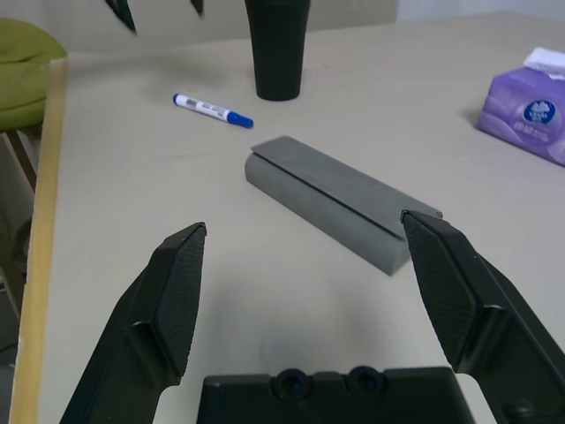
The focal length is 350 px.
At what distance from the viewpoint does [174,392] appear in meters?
0.167

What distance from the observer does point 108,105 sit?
460mm

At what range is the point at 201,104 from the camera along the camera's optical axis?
0.432m

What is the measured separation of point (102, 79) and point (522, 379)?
2.052 feet

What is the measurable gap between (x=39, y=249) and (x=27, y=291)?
0.133 ft

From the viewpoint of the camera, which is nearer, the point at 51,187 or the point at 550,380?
the point at 550,380

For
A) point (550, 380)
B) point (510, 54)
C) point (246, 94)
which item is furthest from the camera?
point (510, 54)

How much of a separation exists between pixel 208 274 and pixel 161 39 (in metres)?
1.067

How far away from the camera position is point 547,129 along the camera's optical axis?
336mm

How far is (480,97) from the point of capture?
1.585ft

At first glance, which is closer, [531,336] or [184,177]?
[531,336]

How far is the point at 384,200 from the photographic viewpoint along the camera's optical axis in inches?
9.75

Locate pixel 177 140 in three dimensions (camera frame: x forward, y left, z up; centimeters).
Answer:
(38.1, 11.0, 7.9)

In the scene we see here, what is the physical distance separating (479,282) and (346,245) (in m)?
0.162

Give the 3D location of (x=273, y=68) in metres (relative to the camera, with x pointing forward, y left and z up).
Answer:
(0.443, 0.006, 0.185)

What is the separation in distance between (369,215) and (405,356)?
9.0 cm

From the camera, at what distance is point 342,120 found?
0.424 meters

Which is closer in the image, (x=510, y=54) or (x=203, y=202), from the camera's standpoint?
(x=203, y=202)

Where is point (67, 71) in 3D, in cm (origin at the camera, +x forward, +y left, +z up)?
(57.0, 35.0, 23.4)

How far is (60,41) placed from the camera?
97.6 cm

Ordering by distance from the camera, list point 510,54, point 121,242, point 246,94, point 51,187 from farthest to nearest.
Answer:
1. point 510,54
2. point 246,94
3. point 51,187
4. point 121,242

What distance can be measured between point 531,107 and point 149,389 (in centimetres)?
41.2

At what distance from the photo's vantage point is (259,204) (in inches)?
11.37
